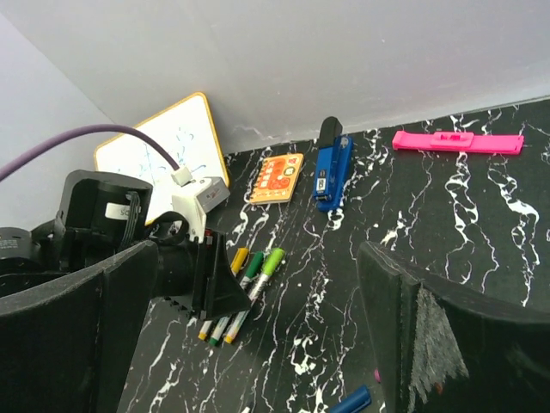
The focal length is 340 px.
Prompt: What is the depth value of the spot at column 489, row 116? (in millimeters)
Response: 459 millimeters

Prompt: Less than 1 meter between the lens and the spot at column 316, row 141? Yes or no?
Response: yes

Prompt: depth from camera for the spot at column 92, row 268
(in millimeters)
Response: 107 millimeters

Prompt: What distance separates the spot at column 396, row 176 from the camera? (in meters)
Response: 0.474 meters

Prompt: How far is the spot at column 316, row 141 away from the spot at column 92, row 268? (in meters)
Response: 0.542 meters

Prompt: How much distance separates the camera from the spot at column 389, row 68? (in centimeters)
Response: 49.1 centimeters

